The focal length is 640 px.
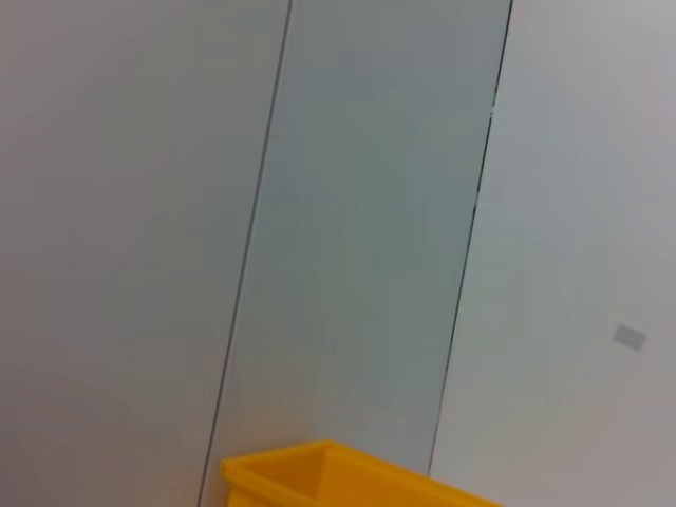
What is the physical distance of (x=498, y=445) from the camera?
73.7 centimetres

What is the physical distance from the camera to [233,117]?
449 millimetres

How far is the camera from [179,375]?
43.6 cm

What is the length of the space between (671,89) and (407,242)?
33.5 centimetres

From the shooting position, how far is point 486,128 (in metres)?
0.784

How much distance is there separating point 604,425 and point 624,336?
3.80 inches

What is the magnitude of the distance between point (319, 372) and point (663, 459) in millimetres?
376

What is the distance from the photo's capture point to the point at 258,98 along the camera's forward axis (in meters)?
0.466

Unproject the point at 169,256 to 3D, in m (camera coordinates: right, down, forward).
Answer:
(-0.104, 0.000, 0.418)

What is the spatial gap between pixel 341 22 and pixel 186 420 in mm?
337

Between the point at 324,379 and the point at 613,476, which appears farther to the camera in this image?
the point at 613,476

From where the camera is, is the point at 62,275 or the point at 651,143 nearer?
the point at 62,275

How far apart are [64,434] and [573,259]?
1.833 ft

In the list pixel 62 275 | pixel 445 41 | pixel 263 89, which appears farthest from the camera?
pixel 445 41

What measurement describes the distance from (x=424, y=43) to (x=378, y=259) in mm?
221

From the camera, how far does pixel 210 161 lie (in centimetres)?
43.6

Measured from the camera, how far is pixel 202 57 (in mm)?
421

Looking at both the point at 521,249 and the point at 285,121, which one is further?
the point at 521,249

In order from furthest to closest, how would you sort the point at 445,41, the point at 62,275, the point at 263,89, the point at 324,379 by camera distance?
the point at 445,41 > the point at 324,379 > the point at 263,89 > the point at 62,275

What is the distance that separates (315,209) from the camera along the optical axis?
534 millimetres

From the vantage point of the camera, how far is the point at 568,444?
0.703 meters

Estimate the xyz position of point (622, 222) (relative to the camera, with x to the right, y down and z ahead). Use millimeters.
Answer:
(317, -37, 706)

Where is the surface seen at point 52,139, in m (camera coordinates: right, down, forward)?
(-0.149, -0.062, 0.347)
